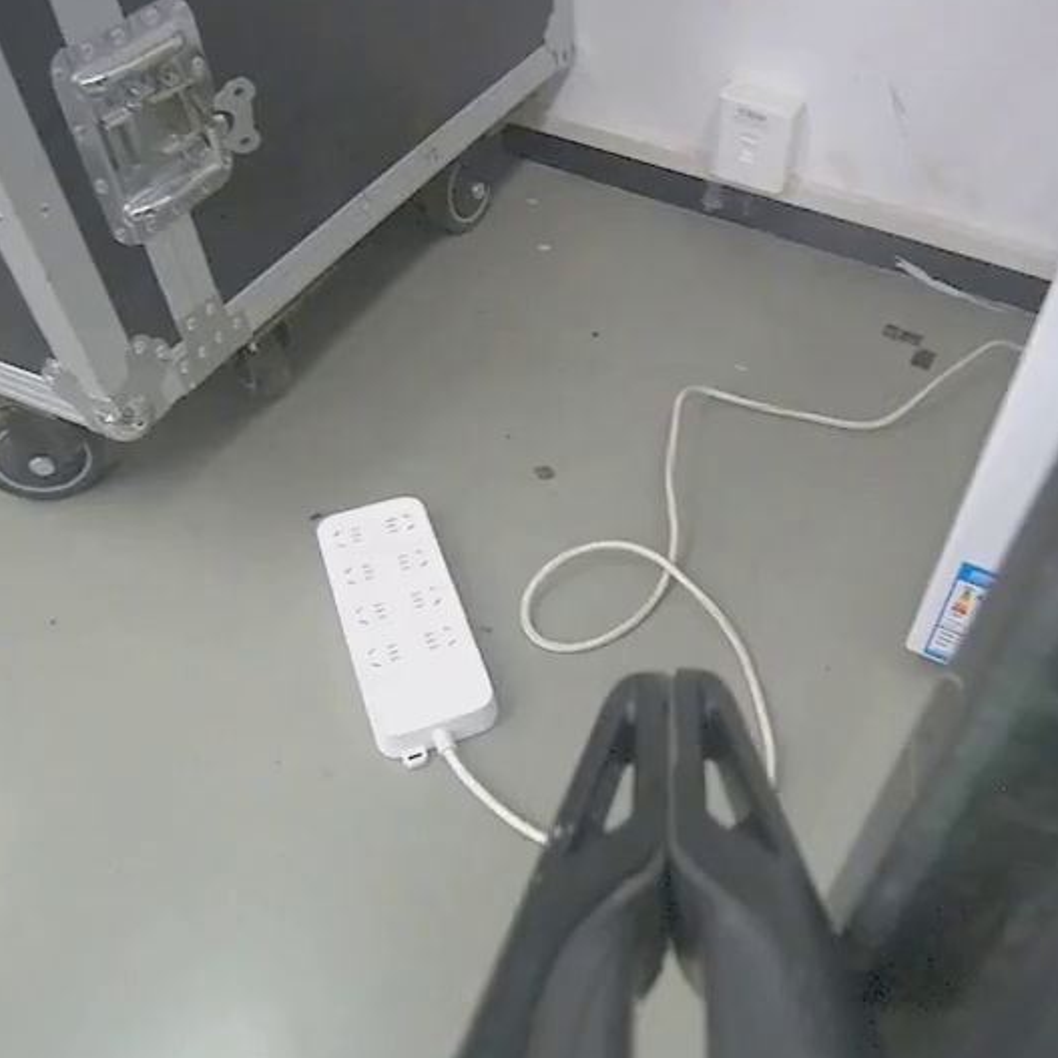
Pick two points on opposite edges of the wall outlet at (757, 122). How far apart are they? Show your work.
Physical span ≈ 11.3 cm
Endpoints: (747, 190), (764, 85)
Span in pixels = √((764 - 747)² + (190 - 85)²) = 106 px
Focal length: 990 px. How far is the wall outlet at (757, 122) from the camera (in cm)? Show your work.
Depth = focal length × physical span / span in pixels = 990 × 11.3 / 106 = 105.5 cm
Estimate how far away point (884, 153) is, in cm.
106.3
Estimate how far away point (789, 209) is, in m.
1.157
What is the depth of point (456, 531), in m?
0.885
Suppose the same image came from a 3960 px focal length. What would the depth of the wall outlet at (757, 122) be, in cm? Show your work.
Depth = focal length × physical span / span in pixels = 3960 × 11.3 / 106 = 422.2 cm
